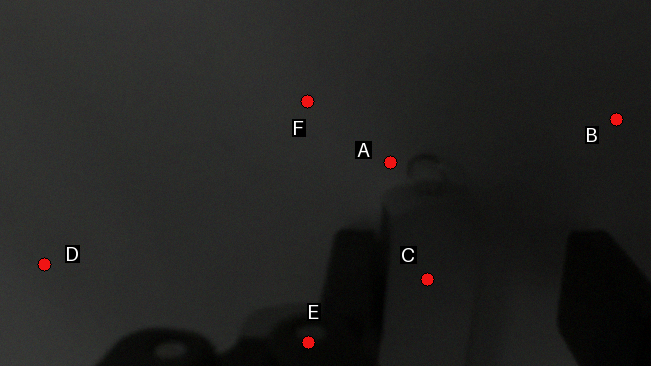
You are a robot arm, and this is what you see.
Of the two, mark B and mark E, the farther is mark B.
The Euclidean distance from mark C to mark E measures 5 cm.
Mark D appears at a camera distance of 16 cm.
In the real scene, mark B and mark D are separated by 11 cm, point to point.
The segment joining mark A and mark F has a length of 2 cm.
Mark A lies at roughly 17 cm from the camera.
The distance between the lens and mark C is 17 cm.
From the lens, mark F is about 16 cm away.
